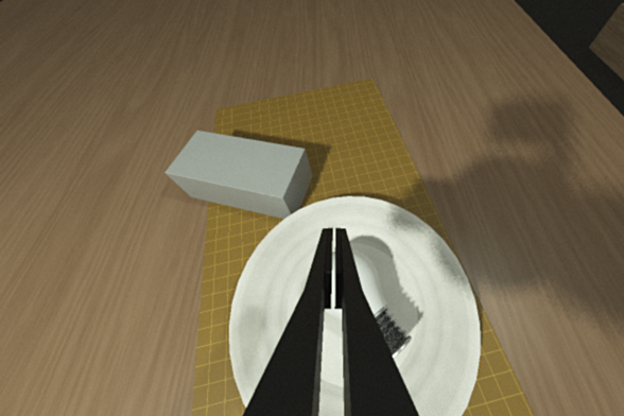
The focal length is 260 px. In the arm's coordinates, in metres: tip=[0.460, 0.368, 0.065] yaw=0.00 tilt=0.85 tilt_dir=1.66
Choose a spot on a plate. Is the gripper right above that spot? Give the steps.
Plate: at (410, 294)
Where the gripper would land if it went straight down: (344, 281)
Offset right in the image ≈ 0.052 m
Offset up in the image ≈ 0.000 m
Image right, in the arm's axes = (cos(yaw), sin(yaw)) = (cos(0.00), sin(0.00)) = (1.000, 0.000)
Image up, in the arm's axes = (-sin(yaw), cos(yaw)) = (0.000, 1.000)
Move = offset right · image right + offset up · image up = 0.052 · (1.000, 0.000) + 0.000 · (0.000, 1.000) = (0.052, 0.000) m
New position = tip + move = (0.460, 0.368) + (0.052, 0.000) = (0.512, 0.368) m
Distance to move = √(0.052² + 0.000²) = 0.052 m
Lined up (within 0.02 m)? 0.052 ≥ 0.02, so no
